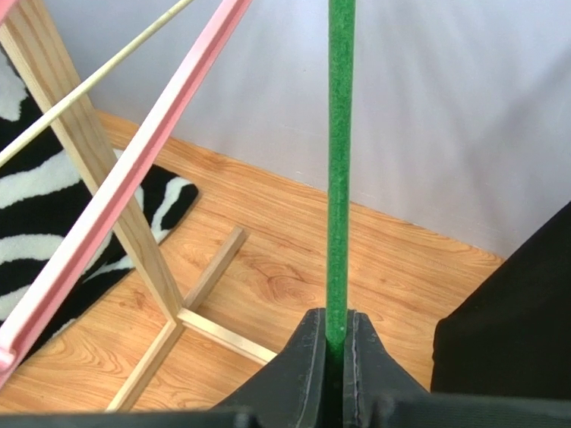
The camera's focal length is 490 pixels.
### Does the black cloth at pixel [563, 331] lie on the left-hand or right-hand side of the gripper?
Right.

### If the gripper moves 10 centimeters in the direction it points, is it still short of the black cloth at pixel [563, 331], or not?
No.

